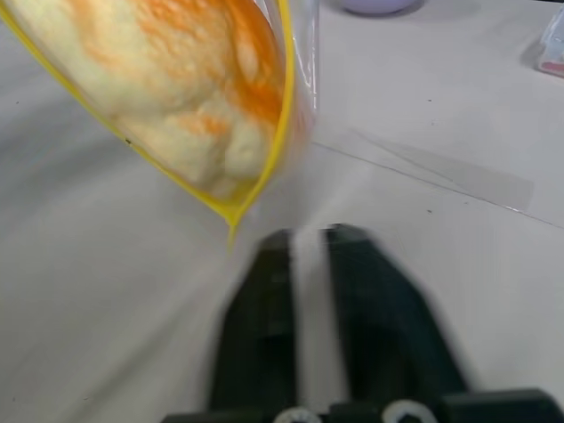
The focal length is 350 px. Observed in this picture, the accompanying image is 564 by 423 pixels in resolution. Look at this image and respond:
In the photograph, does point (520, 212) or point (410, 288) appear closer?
point (410, 288)

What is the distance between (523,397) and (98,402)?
133 millimetres

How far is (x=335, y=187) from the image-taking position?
0.643 feet

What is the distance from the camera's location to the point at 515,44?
1.077 feet

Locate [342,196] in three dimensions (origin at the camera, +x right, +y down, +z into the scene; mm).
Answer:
(33, -8, 191)

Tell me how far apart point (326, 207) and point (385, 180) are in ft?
0.135

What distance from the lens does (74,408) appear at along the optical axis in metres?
0.124

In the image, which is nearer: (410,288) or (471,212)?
(410,288)

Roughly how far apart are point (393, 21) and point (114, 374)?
40.0 centimetres

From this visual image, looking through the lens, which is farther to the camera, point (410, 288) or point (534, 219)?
point (534, 219)

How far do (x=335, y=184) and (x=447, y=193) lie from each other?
6.0cm

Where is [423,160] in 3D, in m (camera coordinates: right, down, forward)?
(0.085, -0.030, 0.211)

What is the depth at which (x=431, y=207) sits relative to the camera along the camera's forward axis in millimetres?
185

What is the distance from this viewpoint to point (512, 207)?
0.183 meters

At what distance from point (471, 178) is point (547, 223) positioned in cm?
4.3

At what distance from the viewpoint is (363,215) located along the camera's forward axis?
181mm

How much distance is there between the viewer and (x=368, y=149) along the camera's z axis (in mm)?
220

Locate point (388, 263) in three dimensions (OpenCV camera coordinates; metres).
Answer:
(0.023, 0.011, 0.076)

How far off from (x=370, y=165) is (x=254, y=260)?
145 millimetres

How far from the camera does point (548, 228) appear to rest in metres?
0.172

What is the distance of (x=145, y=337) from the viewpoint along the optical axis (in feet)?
0.464
